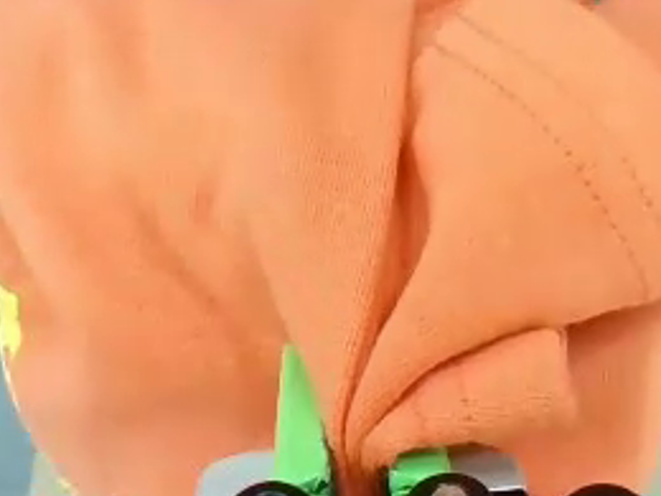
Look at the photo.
**Question:** what is distance of the spot at <580, 268> to the camera
Report lengths in centimeters. A rough figure will do.
**Answer:** around 12 centimetres

**Question:** The spot at <626, 240>: less than 9 centimetres from camera?
**Answer:** no

**Question:** How far away from the viewer does the spot at <524, 273> sit (centimeters)? A rough figure will do.
**Answer:** around 12 centimetres

**Question:** So how far is the spot at <593, 250> from the spot at <524, 273> (centimeters)? A rough figure will do.
**Answer:** around 1 centimetre

**Question:** what depth is the spot at <593, 250> at
Report lengths in centimeters. A rough figure will do.
**Answer:** around 12 centimetres

